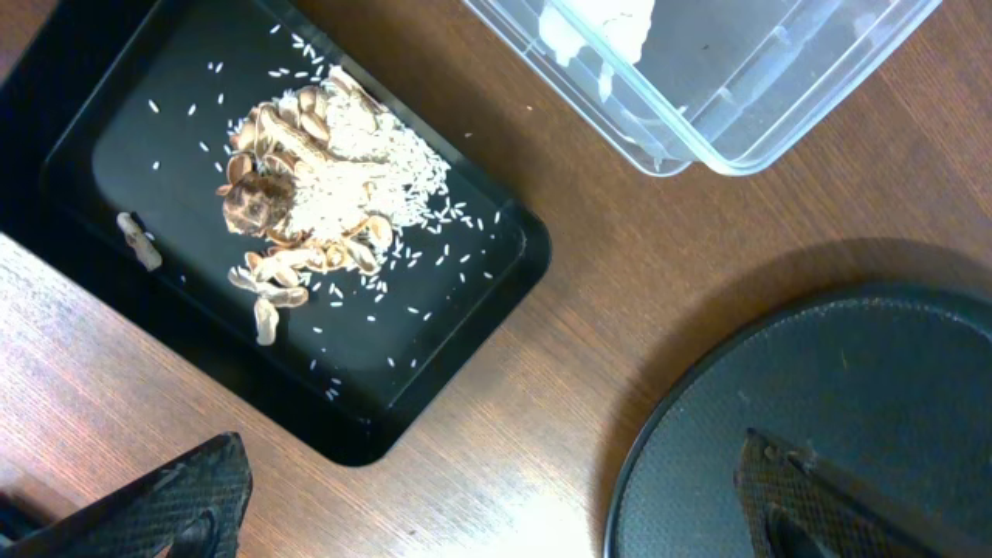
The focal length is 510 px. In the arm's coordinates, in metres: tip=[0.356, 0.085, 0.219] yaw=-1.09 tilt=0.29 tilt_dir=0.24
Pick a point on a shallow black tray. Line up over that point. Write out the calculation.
Shallow black tray: pixel (118, 53)
Where the gripper would land: (471, 271)
Error right in the image ≈ -0.200 m
Error up in the image ≈ 0.126 m
Image right, in the arm's axes = (cos(yaw), sin(yaw)) = (cos(-1.09), sin(-1.09)) = (0.462, -0.887)
Image up, in the arm's axes = (-sin(yaw), cos(yaw)) = (0.887, 0.462)
Move = error right × image right + error up × image up = -0.200 × (0.462, -0.887) + 0.126 × (0.887, 0.462) = (0.019, 0.236) m
Goal = tip + move = (0.356, 0.085) + (0.019, 0.236) = (0.375, 0.321) m
Length of the move = √(0.019² + 0.236²) = 0.237 m
Lined up already (within 0.02 m)? 0.237 ≥ 0.02, so no
